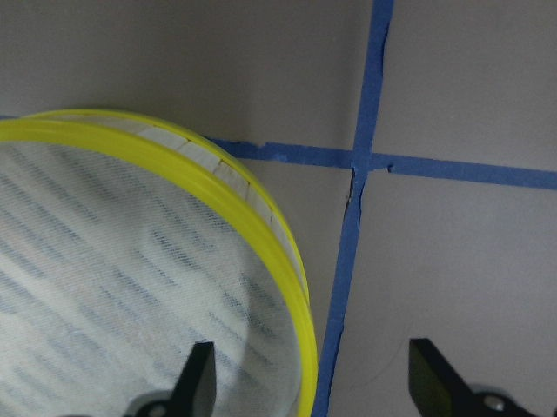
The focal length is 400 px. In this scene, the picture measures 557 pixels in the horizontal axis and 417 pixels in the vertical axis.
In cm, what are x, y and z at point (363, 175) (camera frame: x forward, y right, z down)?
(21.4, 4.2, -1.6)

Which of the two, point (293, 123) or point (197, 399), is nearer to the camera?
point (197, 399)

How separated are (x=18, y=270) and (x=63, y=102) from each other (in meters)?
0.087

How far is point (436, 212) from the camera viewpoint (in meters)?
0.221

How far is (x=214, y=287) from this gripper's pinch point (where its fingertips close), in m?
0.067

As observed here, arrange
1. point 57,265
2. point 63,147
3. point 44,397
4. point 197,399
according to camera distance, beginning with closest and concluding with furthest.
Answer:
1. point 197,399
2. point 63,147
3. point 57,265
4. point 44,397

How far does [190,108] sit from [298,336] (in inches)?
4.83

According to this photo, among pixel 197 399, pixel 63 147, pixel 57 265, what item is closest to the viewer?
pixel 197 399

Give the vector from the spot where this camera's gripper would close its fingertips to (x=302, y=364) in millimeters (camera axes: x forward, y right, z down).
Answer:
(30, -2, 15)

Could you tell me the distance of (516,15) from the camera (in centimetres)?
19.2

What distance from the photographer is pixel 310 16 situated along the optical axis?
7.54 inches

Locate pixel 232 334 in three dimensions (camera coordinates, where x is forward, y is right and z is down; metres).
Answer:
(0.213, -0.027, 0.069)

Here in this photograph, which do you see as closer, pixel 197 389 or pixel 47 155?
pixel 197 389

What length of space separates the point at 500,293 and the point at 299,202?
13.2 cm

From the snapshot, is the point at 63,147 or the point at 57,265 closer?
the point at 63,147

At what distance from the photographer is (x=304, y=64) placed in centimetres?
19.8

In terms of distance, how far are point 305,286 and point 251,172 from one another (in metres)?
0.071

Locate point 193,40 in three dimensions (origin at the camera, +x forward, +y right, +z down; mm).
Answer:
(194, -43, -80)

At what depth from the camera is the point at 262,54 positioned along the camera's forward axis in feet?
0.644

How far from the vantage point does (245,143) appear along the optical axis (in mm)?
208

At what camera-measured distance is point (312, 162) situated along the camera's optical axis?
212mm

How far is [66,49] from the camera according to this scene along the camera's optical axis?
194 mm

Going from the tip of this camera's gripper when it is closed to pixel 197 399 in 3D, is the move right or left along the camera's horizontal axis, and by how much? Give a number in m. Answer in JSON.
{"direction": "left", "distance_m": 0.036}

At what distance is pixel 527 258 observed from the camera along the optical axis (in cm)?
23.0

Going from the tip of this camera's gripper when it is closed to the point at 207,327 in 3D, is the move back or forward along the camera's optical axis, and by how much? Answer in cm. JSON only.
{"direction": "forward", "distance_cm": 5.2}

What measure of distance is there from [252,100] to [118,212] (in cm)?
8.5

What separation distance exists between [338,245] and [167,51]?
0.134 meters
